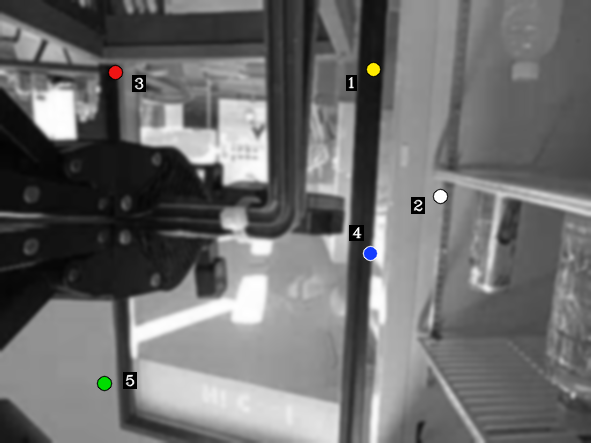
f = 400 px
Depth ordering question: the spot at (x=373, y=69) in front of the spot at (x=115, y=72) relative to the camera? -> yep
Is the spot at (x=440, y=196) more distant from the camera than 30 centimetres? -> yep
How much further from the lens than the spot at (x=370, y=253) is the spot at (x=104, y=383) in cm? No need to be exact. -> 149 centimetres
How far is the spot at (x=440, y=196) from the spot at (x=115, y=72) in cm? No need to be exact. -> 63 centimetres
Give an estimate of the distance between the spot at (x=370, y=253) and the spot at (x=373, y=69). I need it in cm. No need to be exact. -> 29 centimetres
